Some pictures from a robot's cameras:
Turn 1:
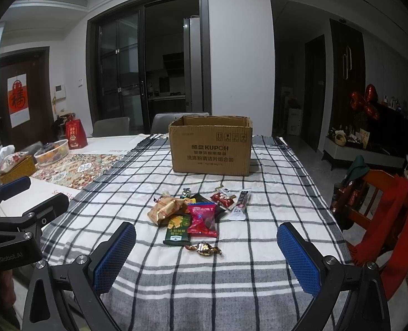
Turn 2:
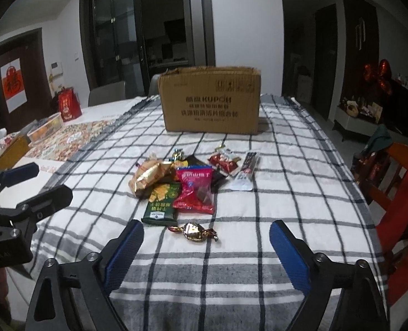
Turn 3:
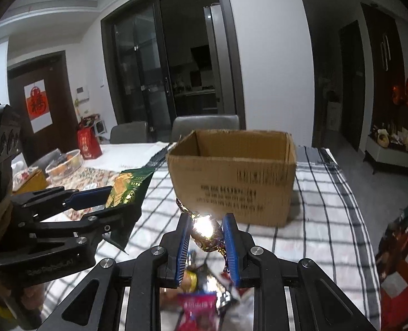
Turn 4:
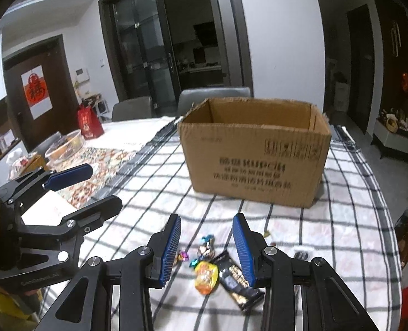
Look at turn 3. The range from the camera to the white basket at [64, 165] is seventy-two centimetres.
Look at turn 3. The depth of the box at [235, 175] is twenty-eight centimetres.
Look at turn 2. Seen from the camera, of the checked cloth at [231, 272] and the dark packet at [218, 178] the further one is the dark packet.
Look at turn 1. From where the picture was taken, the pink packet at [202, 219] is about thirty-two centimetres away.
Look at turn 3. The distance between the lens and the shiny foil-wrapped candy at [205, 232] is eleven centimetres.
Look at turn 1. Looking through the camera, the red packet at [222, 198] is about thirty-nine centimetres away.
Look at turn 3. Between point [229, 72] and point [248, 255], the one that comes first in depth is point [248, 255].
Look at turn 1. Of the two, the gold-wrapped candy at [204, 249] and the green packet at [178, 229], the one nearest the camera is the gold-wrapped candy.
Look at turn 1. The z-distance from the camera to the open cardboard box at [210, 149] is forty-eight centimetres.
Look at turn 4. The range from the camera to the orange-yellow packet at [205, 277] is nineteen centimetres.
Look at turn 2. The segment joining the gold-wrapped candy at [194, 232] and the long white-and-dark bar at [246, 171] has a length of thirteen centimetres.
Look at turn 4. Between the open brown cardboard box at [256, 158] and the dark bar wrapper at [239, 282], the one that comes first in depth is the dark bar wrapper.
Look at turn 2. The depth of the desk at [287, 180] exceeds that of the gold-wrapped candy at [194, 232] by eight centimetres.
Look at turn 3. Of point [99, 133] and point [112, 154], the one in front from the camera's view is point [112, 154].
